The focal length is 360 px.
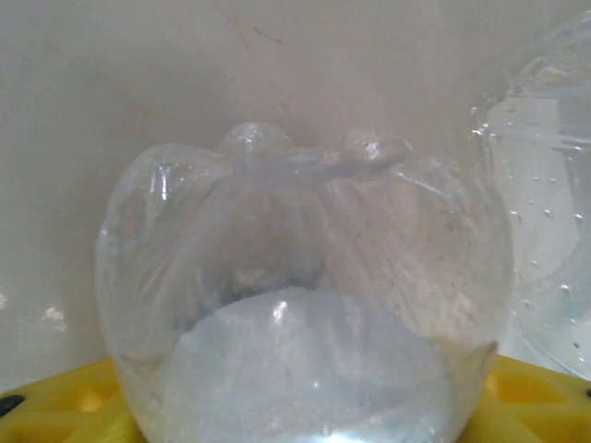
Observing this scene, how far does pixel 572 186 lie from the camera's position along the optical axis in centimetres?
13.1

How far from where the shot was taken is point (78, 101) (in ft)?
0.24

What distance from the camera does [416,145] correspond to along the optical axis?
104mm

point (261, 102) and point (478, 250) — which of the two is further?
point (478, 250)

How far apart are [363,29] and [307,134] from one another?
0.03 metres

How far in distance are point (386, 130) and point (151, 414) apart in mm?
85

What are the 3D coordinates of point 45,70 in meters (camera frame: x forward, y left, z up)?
(0.071, 0.049, 0.030)

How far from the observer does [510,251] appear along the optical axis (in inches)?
5.12

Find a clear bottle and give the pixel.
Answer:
[305,277]

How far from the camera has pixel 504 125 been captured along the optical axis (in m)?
0.11

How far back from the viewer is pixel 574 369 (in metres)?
0.17

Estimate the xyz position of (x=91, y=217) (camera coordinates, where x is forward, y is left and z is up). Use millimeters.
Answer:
(81, 46, 1)

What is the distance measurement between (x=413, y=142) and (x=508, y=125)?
0.04 meters

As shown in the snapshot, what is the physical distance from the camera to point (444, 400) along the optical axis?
2.36 inches

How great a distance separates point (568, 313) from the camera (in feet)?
0.50

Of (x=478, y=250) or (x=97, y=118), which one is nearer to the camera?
(x=97, y=118)

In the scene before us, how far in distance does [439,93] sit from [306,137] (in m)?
0.04
